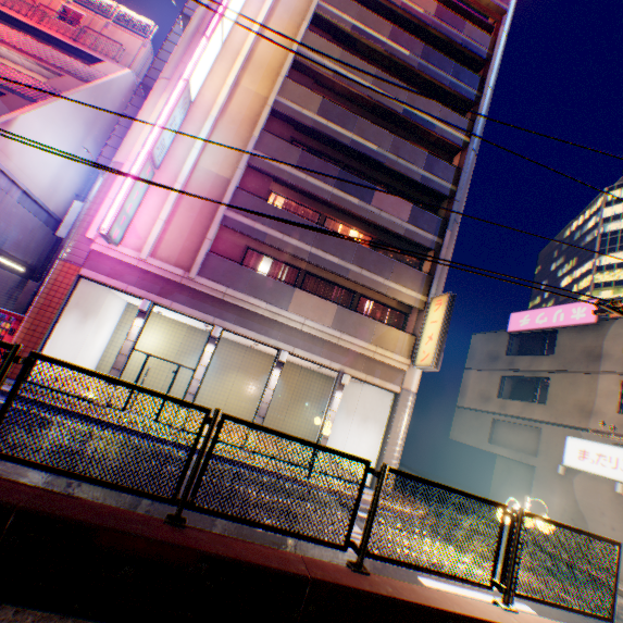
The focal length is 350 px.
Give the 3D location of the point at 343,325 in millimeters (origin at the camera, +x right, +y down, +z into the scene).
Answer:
(1382, 618, 15375)

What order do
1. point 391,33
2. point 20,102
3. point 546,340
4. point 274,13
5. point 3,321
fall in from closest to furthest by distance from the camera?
point 3,321 → point 20,102 → point 274,13 → point 391,33 → point 546,340

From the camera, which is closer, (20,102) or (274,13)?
(20,102)

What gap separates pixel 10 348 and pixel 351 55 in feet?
65.3

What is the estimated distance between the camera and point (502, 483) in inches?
1031

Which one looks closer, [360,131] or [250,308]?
[250,308]

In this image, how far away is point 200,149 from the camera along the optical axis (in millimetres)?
14710

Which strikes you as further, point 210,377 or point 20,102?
point 210,377

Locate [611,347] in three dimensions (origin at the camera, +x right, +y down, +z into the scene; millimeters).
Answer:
(15420, 1837, 18014)

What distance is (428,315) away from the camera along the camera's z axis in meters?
15.8

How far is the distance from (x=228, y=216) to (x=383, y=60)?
13338mm

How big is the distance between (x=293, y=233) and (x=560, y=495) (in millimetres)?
18583

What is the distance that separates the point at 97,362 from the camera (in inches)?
756

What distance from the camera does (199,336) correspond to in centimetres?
2103

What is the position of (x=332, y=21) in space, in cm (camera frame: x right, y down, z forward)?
(105, -1493, 1759)

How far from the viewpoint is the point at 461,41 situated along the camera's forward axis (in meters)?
19.7

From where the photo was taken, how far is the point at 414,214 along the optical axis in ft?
56.3

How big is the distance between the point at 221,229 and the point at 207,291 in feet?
11.2

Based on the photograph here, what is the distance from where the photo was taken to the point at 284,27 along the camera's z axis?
1692cm

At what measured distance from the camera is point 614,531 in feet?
49.8

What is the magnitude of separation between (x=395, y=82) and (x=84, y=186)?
18.2 metres

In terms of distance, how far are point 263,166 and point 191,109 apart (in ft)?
13.0

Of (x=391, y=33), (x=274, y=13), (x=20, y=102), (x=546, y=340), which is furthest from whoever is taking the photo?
(x=546, y=340)
